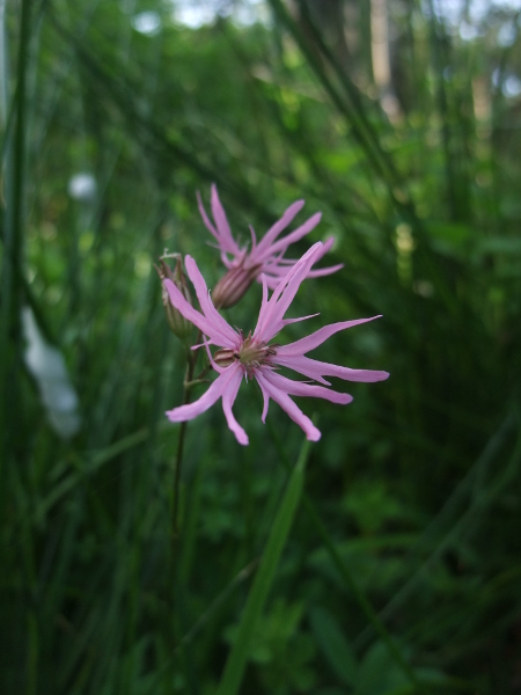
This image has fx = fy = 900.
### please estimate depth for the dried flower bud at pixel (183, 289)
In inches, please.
Roughly 6 inches.

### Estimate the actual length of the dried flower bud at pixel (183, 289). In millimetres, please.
Roughly 14 millimetres.

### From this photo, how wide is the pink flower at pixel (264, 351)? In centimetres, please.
Roughly 3 centimetres.

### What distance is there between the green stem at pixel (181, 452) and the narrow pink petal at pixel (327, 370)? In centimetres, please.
Roughly 3 centimetres.

